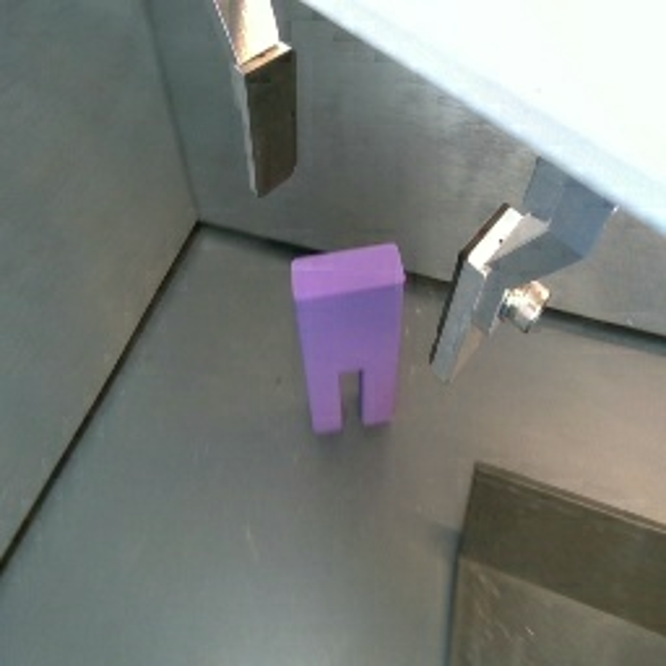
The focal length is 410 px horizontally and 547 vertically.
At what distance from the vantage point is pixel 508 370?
28.0 centimetres

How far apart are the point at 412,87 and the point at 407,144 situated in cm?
3.0

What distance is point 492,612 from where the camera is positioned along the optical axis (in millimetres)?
206

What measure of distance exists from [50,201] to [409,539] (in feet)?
0.950

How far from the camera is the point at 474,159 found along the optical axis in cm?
29.4

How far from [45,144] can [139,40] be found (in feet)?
0.374

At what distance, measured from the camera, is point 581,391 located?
0.269 m

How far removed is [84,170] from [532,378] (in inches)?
13.36

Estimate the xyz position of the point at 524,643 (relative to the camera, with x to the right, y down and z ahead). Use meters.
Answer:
(0.098, 0.114, 0.199)

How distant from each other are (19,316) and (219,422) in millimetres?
137

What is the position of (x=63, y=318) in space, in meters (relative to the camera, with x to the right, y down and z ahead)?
(-0.179, -0.009, 0.277)

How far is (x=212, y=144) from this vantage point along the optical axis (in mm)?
352

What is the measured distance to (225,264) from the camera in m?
0.347

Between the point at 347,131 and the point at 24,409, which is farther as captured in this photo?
the point at 347,131

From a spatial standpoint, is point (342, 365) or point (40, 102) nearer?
point (342, 365)

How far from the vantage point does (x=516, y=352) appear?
28.6 cm

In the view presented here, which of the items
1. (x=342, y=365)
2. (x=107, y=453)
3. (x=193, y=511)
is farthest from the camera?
(x=107, y=453)

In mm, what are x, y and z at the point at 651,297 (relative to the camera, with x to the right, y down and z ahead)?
(222, -19, 274)

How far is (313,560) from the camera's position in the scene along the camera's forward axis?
230 mm

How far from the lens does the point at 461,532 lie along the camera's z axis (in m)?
0.221

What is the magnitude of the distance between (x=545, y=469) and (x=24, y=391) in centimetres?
32.6

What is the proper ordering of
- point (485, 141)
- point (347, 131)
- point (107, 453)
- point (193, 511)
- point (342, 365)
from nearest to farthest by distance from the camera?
point (342, 365), point (193, 511), point (107, 453), point (485, 141), point (347, 131)

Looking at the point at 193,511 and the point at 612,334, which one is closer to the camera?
the point at 193,511
